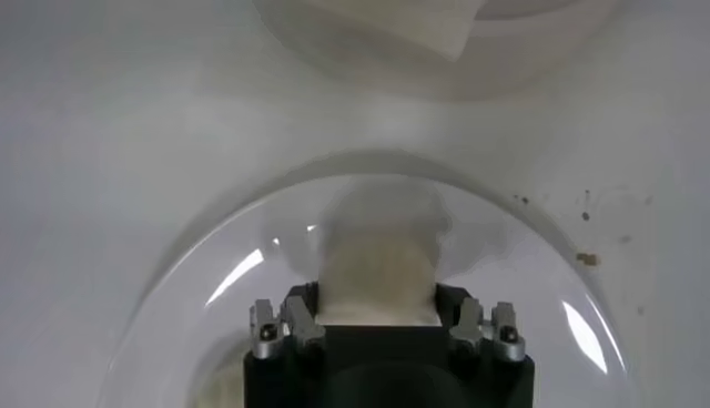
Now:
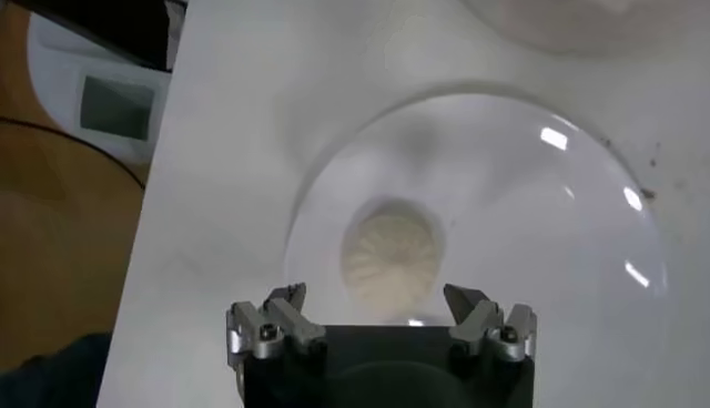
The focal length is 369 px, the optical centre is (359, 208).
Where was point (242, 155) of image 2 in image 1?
[41, 302]
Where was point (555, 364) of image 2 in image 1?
out of view
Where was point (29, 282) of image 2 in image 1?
out of view
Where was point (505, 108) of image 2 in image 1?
[378, 184]
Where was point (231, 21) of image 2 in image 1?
[13, 124]
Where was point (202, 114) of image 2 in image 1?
out of view
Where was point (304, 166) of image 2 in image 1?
[130, 302]
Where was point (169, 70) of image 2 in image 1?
hidden
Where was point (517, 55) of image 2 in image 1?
[390, 110]
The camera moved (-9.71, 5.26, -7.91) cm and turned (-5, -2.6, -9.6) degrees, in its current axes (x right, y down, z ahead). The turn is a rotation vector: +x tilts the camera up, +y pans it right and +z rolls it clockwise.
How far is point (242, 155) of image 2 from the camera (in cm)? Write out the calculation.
Match in image 1: (41, 302)
Lens distortion: small
Corrected for the turn = (41, 302) rotated by (5, 2.6, 9.6) degrees = (65, 216)
Shift in x = 65 - 242 = -177 px
Pixels from centre = 65 - 359 = -294 px
Depth = (focal length * move right - pixels from centre * move ahead) / shift = (369 * (-9.71) - (-294) * (-7.91)) / (-177) = (-3582.99 - 2325.54) / (-177) = -5908.53 / (-177) = 33.4 cm
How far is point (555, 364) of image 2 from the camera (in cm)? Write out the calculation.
Match in image 1: out of view, so can't triangulate
Estimated depth: about 31.4 cm
